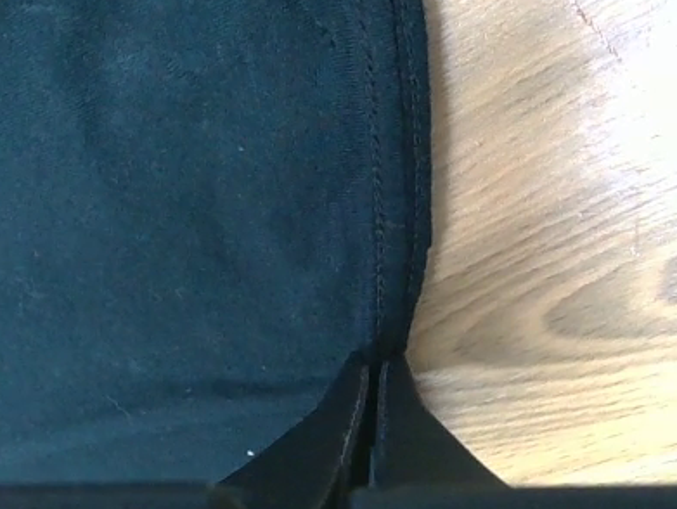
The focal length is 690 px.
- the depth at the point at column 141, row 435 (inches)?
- Around 6.9 inches
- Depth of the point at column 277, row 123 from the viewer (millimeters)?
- Around 127 millimeters
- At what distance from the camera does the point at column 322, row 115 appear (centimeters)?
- Around 12.4 centimeters
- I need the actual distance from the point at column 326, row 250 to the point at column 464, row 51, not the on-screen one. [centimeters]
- Around 4.7 centimeters
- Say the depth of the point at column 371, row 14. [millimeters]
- Around 113 millimeters
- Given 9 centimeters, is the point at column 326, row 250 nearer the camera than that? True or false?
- False
